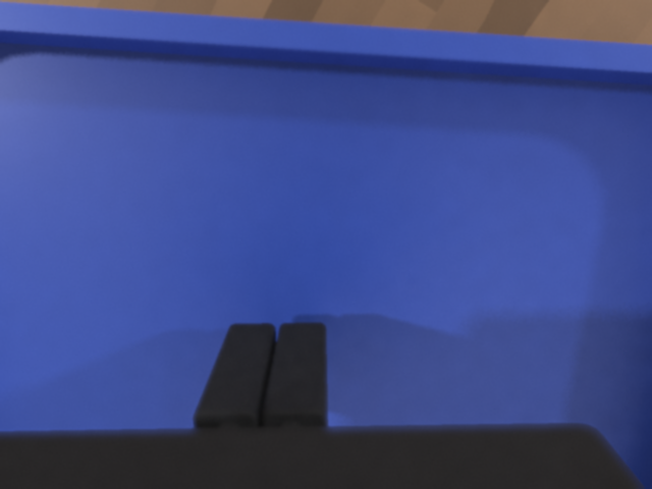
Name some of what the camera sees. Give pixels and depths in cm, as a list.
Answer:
- tray [326,212]: 10.4 cm

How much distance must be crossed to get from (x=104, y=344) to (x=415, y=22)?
0.09 meters

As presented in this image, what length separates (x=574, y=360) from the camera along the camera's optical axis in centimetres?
11.2

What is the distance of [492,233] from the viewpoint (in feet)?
0.34

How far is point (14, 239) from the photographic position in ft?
0.34

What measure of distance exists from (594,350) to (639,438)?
2.6 centimetres

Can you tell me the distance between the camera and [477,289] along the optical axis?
0.11 meters

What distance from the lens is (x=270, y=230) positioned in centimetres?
10.5

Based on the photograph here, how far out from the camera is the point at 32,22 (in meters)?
0.08

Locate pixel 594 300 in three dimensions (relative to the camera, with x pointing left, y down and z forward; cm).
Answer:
(-5.8, 1.2, 10.8)

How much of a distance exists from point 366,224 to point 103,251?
5.5 cm

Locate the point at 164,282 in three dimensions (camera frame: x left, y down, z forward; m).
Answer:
(0.034, 0.008, 0.107)

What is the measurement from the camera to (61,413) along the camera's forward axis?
0.12m

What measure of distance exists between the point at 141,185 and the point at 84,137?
0.047 ft

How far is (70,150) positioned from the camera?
0.10m
